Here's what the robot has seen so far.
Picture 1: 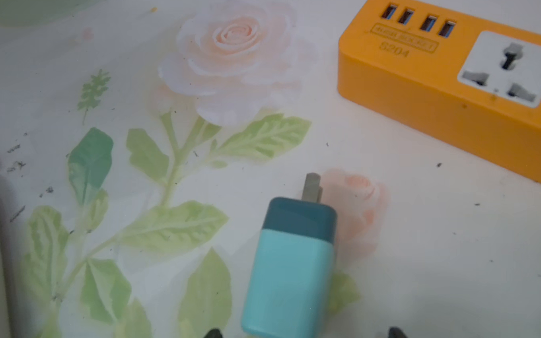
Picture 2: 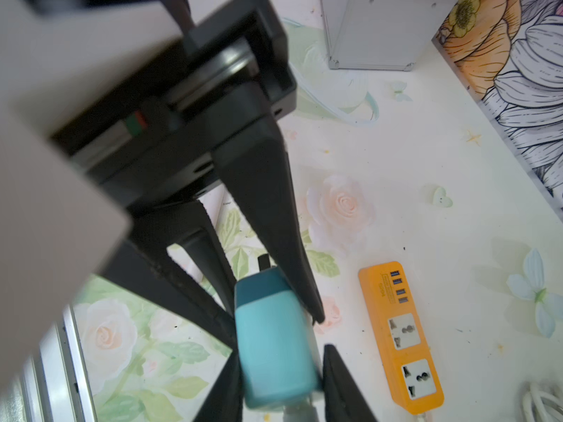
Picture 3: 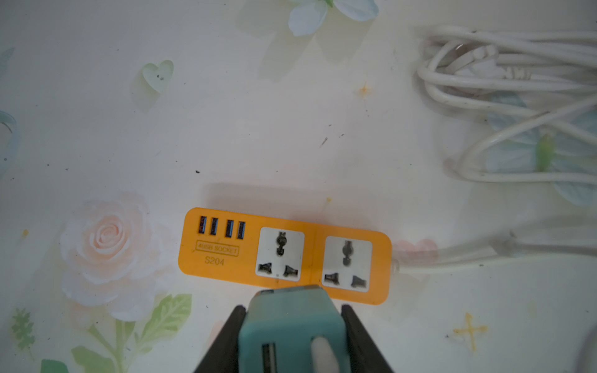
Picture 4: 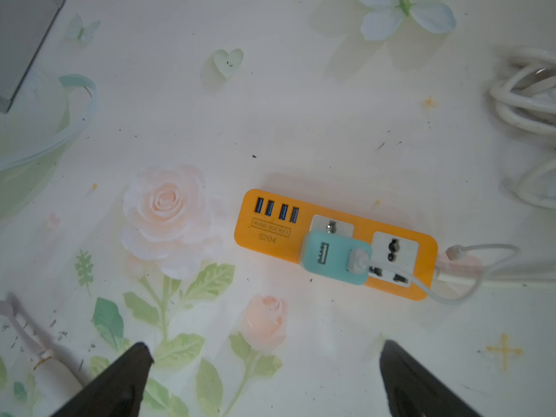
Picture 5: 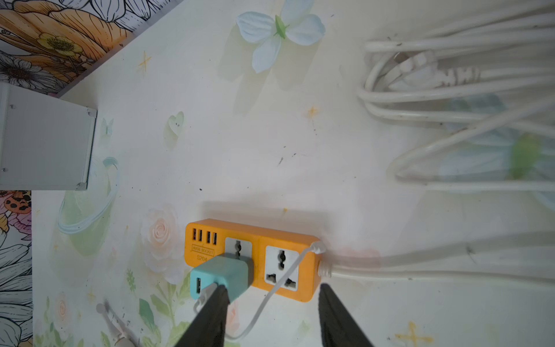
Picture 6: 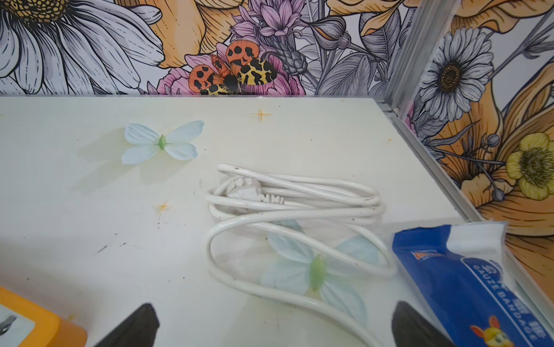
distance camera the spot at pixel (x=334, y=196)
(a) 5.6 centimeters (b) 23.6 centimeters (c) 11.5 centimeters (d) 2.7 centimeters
b
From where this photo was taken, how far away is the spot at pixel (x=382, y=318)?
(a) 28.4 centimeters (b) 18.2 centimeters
b
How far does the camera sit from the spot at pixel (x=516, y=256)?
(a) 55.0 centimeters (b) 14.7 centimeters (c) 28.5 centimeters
c
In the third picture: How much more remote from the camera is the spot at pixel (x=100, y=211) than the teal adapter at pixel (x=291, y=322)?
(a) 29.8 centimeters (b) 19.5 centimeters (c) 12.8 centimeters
c
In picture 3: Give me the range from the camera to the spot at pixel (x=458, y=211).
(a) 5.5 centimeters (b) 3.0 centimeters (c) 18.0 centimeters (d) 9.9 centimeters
c
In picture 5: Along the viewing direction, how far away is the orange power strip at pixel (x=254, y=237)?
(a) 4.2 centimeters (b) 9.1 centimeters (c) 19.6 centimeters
c
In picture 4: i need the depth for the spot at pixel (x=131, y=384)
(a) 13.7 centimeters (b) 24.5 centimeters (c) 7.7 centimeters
c
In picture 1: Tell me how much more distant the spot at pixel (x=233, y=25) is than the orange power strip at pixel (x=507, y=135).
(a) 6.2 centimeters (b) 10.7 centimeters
b
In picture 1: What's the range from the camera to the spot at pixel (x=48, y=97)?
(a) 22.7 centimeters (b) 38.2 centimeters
a
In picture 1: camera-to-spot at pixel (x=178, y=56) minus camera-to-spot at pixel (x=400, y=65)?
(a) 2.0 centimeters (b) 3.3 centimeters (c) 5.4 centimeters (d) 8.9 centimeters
d
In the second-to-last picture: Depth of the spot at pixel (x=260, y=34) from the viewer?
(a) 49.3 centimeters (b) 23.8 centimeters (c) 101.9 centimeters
b
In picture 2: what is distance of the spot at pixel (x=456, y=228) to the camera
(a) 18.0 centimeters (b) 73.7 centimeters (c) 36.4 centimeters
c
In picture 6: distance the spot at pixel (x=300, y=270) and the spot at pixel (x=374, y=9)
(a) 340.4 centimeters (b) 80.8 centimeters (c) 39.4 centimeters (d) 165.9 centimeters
c
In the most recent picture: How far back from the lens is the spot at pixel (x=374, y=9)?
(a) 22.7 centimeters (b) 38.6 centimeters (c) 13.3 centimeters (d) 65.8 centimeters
b
